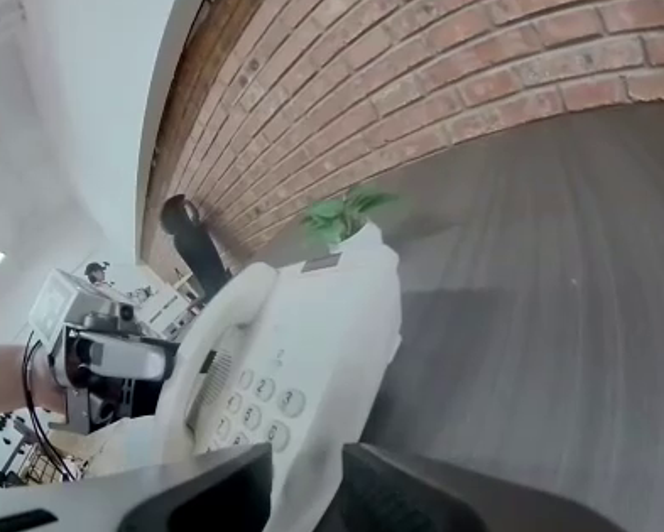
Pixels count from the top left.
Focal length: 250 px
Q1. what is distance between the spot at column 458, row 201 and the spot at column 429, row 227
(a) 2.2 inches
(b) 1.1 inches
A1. a

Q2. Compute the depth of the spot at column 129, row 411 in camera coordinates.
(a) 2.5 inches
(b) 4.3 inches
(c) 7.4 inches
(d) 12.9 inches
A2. c

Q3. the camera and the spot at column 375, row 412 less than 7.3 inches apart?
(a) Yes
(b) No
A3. a

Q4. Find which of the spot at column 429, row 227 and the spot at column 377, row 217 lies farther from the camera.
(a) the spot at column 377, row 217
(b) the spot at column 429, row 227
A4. a

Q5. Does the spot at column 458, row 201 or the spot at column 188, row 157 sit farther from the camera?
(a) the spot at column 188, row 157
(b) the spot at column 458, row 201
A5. a

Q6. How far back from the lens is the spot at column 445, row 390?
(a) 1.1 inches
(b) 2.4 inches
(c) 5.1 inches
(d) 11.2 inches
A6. c

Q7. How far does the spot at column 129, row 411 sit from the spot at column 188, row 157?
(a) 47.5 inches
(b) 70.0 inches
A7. a

